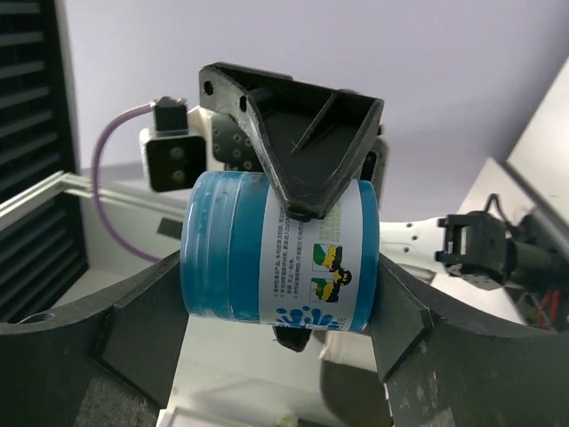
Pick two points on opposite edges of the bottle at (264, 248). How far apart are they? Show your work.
Physical size: about 6.9 cm
Edge pixels: (181, 243), (378, 257)
Size in pixels = sqrt((378 - 181)^2 + (257 - 243)^2) = 197 px
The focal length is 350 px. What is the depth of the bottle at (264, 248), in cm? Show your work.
Depth = focal length * physical size / size in pixels = 350 * 6.9 / 197 = 12.3 cm
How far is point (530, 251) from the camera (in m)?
0.434
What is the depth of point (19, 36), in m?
2.588
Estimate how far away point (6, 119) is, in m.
2.677
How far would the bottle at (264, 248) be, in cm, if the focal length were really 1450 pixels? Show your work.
Depth = focal length * physical size / size in pixels = 1450 * 6.9 / 197 = 50.8 cm
